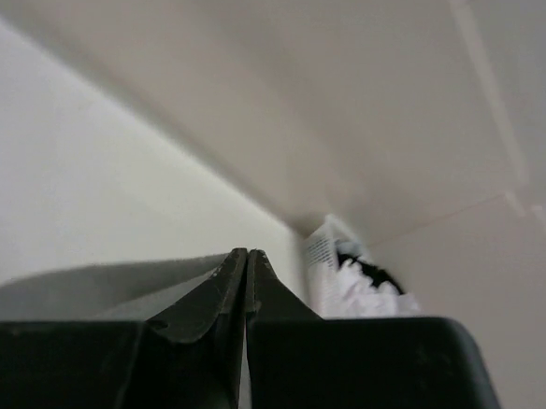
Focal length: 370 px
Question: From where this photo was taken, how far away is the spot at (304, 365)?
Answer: 3.0 centimetres

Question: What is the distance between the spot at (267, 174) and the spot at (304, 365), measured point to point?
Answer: 84.3 centimetres

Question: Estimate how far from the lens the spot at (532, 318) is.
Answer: 78.8 centimetres

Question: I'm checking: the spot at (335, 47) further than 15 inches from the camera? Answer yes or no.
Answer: yes

